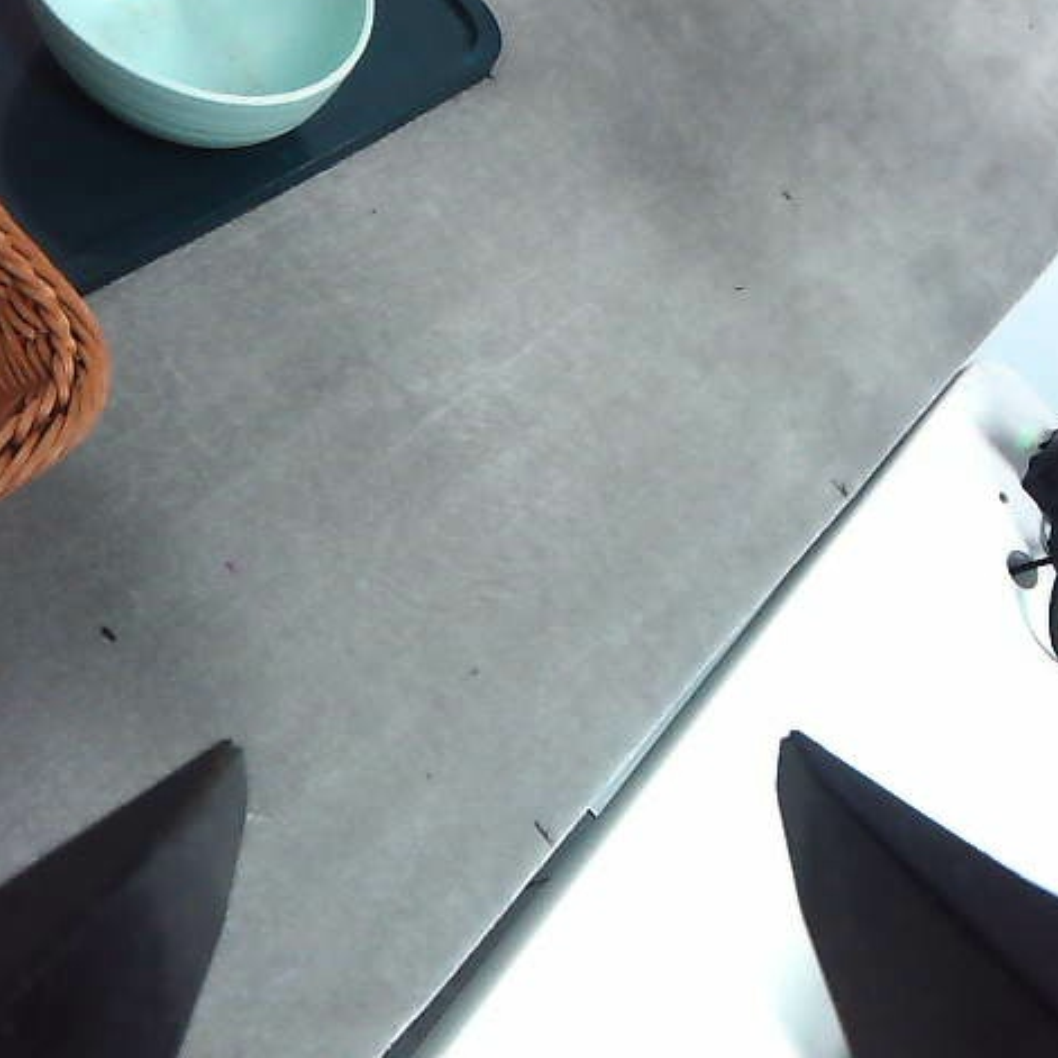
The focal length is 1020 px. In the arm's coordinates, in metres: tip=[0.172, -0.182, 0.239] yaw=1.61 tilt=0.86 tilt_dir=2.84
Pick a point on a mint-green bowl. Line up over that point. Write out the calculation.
Mint-green bowl: at (212, 64)
Spot straight below the gripper: (256, 911)
Gap right in the picture ≈ -0.054 m
Gap up in the picture ≈ 0.307 m
Picture right, in the arm's axes = (cos(yaw), sin(yaw)) = (cos(1.61), sin(1.61)) = (-0.039, 0.999)
Picture up, in the arm's axes = (-sin(yaw), cos(yaw)) = (-0.999, -0.039)
Move = gap right × picture right + gap up × picture up = -0.054 × (-0.039, 0.999) + 0.307 × (-0.999, -0.039) = (-0.305, -0.066) m
New position = tip + move = (0.172, -0.182) + (-0.305, -0.066) = (-0.133, -0.248) m
Distance to move = √((-0.305)² + (-0.066)²) = 0.312 m
Lined up to begin with (within 0.02 m)? 0.312 ≥ 0.02, so no
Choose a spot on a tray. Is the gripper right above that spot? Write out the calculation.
Tray: at (106, 194)
Spot straight below the gripper: (256, 911)
Gap right in the picture ≈ -0.081 m
Gap up in the picture ≈ 0.234 m
Picture right, in the arm's axes = (cos(yaw), sin(yaw)) = (cos(1.61), sin(1.61)) = (-0.039, 0.999)
Picture up, in the arm's axes = (-sin(yaw), cos(yaw)) = (-0.999, -0.039)
Move = gap right × picture right + gap up × picture up = -0.081 × (-0.039, 0.999) + 0.234 × (-0.999, -0.039) = (-0.231, -0.090) m
New position = tip + move = (0.172, -0.182) + (-0.231, -0.090) = (-0.059, -0.272) m
Distance to move = √((-0.231)² + (-0.090)²) = 0.248 m
Lined up (within 0.02 m)? 0.248 ≥ 0.02, so no
